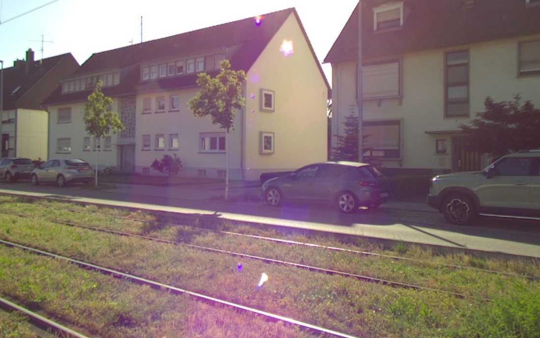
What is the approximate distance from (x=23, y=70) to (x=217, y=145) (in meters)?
34.7

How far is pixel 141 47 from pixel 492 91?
3095cm

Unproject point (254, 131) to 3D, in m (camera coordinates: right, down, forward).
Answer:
(-0.96, -2.27, 30.27)

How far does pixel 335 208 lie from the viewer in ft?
47.7

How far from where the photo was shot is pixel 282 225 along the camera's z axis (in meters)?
11.6

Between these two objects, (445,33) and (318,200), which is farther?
(445,33)

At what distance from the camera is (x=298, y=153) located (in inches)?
1343

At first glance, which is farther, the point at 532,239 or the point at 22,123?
the point at 22,123

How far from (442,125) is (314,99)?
47.6 feet

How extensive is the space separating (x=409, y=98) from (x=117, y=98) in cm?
2227

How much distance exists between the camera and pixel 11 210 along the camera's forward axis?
1403 cm

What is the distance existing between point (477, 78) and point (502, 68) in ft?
3.45

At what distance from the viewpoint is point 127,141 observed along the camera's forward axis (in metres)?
37.2

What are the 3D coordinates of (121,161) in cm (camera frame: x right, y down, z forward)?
(-1169, -57, 3801)

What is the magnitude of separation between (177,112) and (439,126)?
710 inches

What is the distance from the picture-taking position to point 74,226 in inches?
434

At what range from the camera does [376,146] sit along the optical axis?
23.9m

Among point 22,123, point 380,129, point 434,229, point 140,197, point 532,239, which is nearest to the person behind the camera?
point 532,239

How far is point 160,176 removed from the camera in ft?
113

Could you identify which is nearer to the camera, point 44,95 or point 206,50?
point 206,50

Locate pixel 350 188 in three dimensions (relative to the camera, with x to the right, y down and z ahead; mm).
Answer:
(2270, 528, 14085)

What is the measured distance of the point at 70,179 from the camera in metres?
24.1

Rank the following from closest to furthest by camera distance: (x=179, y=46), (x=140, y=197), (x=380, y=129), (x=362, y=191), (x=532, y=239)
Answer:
(x=532, y=239)
(x=362, y=191)
(x=140, y=197)
(x=380, y=129)
(x=179, y=46)
